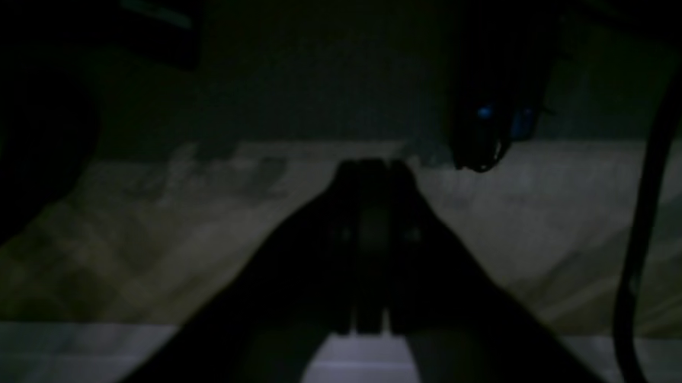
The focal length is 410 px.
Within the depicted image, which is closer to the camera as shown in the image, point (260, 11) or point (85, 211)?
point (260, 11)

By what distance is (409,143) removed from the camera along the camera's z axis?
2.035 feet

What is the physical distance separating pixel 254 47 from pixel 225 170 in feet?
0.706

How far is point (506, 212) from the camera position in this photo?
26.87 inches

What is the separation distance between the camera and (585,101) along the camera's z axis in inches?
21.74

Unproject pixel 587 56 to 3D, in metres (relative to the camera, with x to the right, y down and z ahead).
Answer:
(0.313, -0.171, 0.515)

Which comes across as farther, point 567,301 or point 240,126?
point 567,301

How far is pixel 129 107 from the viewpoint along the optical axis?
0.634 metres

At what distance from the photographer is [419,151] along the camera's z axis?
24.72 inches

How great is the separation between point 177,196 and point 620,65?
70.0 cm

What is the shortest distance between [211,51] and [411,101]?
0.903 ft

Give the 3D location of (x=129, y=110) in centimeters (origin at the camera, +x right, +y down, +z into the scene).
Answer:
(-31.2, -11.9, 63.8)

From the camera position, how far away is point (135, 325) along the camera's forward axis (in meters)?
1.006

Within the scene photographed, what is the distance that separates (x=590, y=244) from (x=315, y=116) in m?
0.530

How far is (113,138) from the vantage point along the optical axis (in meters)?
0.673

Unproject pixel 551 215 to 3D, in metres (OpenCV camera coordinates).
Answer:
(0.355, 0.041, 0.678)

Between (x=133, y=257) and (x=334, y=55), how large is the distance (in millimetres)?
599

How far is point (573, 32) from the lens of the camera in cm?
49.8

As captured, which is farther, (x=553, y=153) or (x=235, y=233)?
(x=235, y=233)

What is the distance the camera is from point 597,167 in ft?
2.013

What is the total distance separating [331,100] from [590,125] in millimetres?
368
